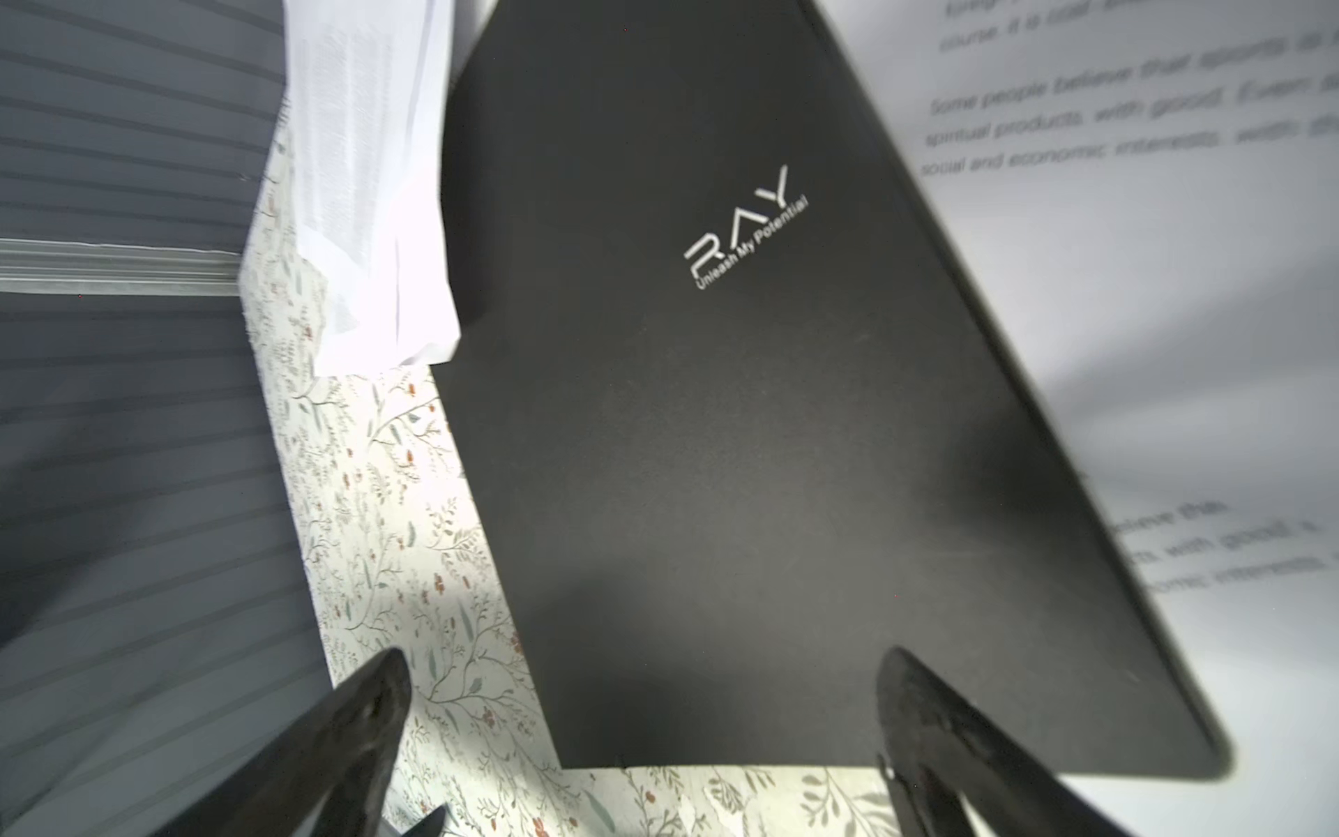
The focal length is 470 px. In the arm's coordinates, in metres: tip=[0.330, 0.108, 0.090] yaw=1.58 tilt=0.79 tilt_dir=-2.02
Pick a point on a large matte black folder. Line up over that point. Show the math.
Large matte black folder: at (774, 483)
Spot straight below the gripper: (805, 544)
Error right in the picture ≈ -0.012 m
Error up in the picture ≈ 0.017 m
Picture right, in the arm's axes = (cos(yaw), sin(yaw)) = (cos(1.58), sin(1.58)) = (-0.009, 1.000)
Picture up, in the arm's axes = (-sin(yaw), cos(yaw)) = (-1.000, -0.009)
Move = error right · picture right + error up · picture up = -0.012 · (-0.009, 1.000) + 0.017 · (-1.000, -0.009) = (-0.017, -0.012) m
New position = tip + move = (0.330, 0.108) + (-0.017, -0.012) = (0.313, 0.096) m
Length of the move = √((-0.017)² + (-0.012)²) = 0.021 m
Lined up to begin with (within 0.02 m)? 0.021 ≥ 0.02, so no
